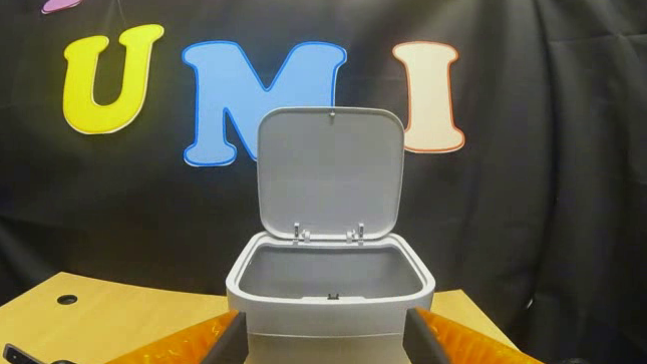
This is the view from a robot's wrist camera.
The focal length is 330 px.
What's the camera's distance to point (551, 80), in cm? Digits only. 64
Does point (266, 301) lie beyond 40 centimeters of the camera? No
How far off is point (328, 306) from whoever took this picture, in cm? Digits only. 24
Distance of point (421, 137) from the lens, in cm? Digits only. 67
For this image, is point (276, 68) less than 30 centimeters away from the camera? No
